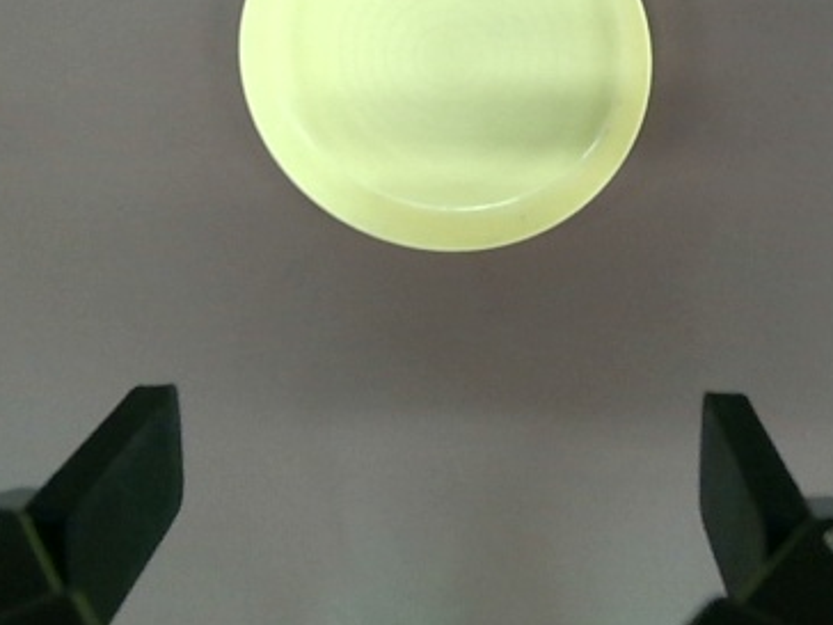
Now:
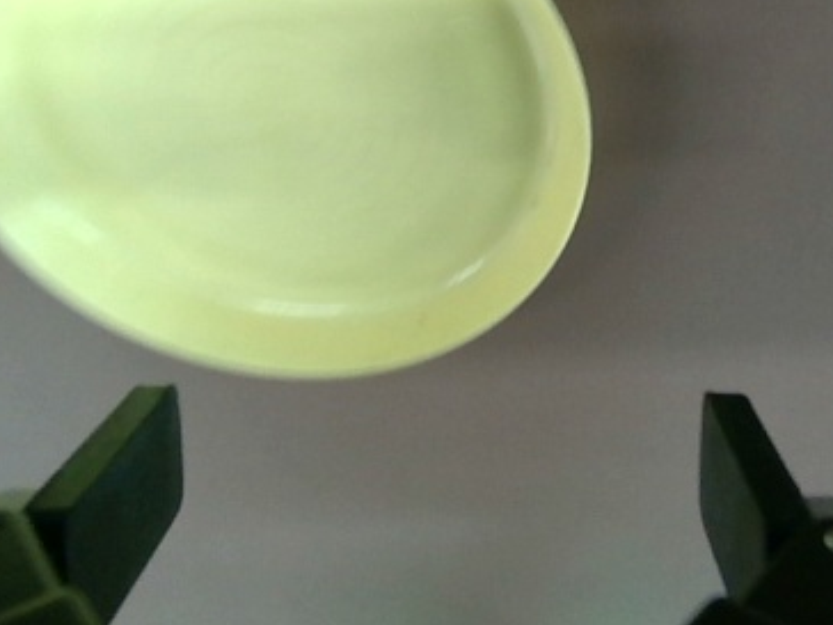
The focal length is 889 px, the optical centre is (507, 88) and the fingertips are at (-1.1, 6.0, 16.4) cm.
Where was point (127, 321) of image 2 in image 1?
[321, 202]
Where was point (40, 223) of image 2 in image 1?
[281, 129]
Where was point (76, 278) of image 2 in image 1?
[295, 169]
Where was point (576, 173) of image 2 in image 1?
[636, 111]
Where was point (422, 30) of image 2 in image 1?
[549, 6]
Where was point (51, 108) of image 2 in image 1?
[304, 48]
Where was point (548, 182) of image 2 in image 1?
[617, 116]
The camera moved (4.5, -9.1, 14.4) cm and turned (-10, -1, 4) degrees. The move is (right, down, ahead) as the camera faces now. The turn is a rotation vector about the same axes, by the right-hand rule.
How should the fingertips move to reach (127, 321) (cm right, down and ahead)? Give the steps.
Match in image 1: (321, 202)
Lens distortion: small
Corrected for the turn = (321, 202) rotated by (10, 1, -4) degrees = (342, 58)
Shift in y = 58 - 321 = -263 px
Pixels from centre = 58 - 88 = -30 px
Depth = (focal length * move down - pixels from centre * move ahead) / shift = (889 * (-9.1) - (-30) * 14.4) / (-263) = (-8089.9 - (-432)) / (-263) = -7657.9 / (-263) = 29.1 cm
Right of the camera = (x - centre x) * depth / focal length = (127 - 507) * 29.1 / 889 = -12.4 cm
Down from the camera = (y - centre y) * depth / focal length = (321 - 88) * 29.1 / 889 = 7.6 cm
Offset = (right, down, depth) - fingertips = (-12.4, 7.6, 29.1) - (-1.1, 6.0, 16.4) = (-11.3, 1.6, 12.7) cm
Between the fingers? no
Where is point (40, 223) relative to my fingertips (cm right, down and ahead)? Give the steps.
Match in image 1: (281, 129)
Lens distortion: small
Corrected for the turn = (281, 129) rotated by (10, 1, -4) degrees = (294, -11)
Shift in x = 294 - 40 = 254 px
Pixels from centre = 294 - 507 = -213 px
Depth = (focal length * move right - pixels from centre * move ahead) / shift = (889 * 4.5 - (-213) * 14.4) / 254 = (4000.5 - (-3067.2)) / 254 = 7067.7 / 254 = 27.8 cm
Right of the camera = (x - centre x) * depth / focal length = (40 - 507) * 27.8 / 889 = -14.6 cm
Down from the camera = (y - centre y) * depth / focal length = (223 - 88) * 27.8 / 889 = 4.2 cm
Offset = (right, down, depth) - fingertips = (-14.6, 4.2, 27.8) - (-1.1, 6.0, 16.4) = (-13.5, -1.8, 11.4) cm
Between the fingers? no
